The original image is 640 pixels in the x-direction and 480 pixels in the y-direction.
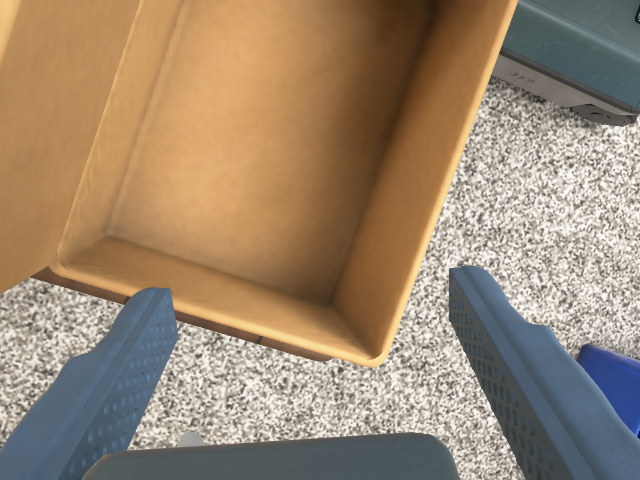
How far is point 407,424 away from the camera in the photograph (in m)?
1.207

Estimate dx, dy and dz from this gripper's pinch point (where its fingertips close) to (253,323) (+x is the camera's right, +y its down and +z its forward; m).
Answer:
(-0.028, 0.020, 0.092)

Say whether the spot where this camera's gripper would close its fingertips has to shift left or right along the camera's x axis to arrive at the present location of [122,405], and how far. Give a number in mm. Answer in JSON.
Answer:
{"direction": "left", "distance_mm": 40}

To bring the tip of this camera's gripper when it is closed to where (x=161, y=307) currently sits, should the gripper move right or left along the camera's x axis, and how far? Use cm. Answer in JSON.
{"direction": "left", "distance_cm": 4.1}

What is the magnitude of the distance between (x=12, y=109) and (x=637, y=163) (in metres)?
1.348

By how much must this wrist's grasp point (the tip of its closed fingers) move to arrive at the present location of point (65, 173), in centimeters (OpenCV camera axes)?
(-9.0, -4.3, 3.8)

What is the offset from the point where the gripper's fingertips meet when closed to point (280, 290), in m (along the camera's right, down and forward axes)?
(-0.023, 0.015, 0.204)

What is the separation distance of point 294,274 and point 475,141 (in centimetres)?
88.0

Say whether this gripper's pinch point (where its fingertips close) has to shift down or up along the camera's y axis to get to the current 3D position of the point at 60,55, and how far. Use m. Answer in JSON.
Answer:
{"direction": "up", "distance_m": 0.069}

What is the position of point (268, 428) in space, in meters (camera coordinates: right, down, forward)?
(-0.104, 0.382, 1.149)

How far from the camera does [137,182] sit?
35.0 centimetres

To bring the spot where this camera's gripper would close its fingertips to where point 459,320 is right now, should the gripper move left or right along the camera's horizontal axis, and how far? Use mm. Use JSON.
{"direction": "right", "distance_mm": 40}

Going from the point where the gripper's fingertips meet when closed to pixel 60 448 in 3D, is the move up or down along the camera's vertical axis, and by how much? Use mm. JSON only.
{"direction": "down", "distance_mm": 18}

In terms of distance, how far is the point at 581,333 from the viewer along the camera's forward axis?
4.138 ft

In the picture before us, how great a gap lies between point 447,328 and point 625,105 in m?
0.541

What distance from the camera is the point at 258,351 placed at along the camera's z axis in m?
1.125

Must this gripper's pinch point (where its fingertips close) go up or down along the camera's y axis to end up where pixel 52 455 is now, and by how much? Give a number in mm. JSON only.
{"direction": "down", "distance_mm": 19}

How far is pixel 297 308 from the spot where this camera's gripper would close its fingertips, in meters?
0.165

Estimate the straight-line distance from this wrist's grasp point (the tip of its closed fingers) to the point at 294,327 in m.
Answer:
0.114

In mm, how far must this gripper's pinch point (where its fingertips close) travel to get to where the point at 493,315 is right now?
55
